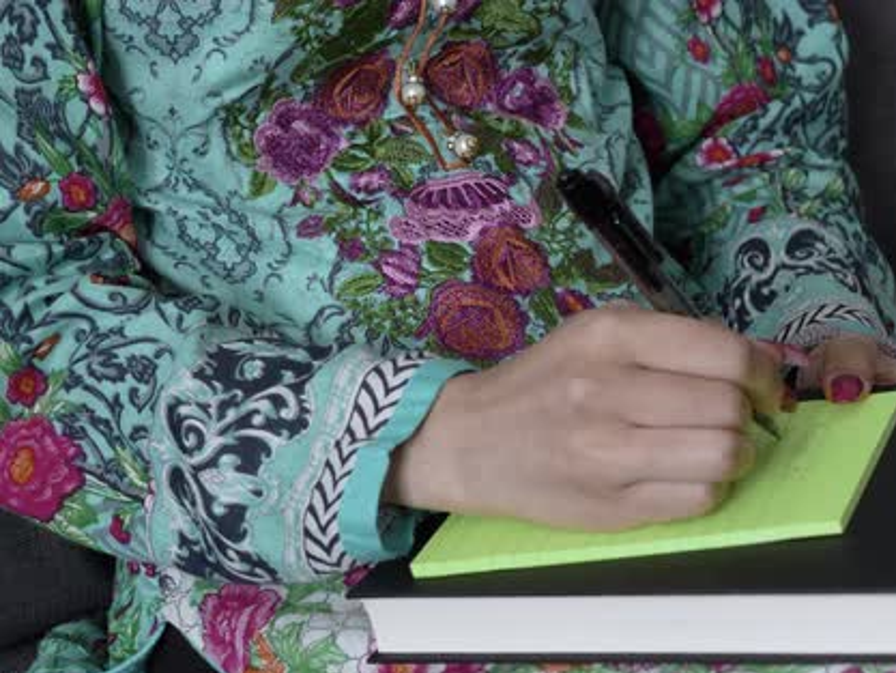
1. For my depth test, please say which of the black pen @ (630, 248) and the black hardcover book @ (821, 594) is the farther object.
the black pen
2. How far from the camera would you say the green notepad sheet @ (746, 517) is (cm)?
about 96.7 centimeters
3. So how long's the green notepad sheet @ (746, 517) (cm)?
about 17.1 centimeters
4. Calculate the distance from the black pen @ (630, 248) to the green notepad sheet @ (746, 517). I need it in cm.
about 15.7 centimeters
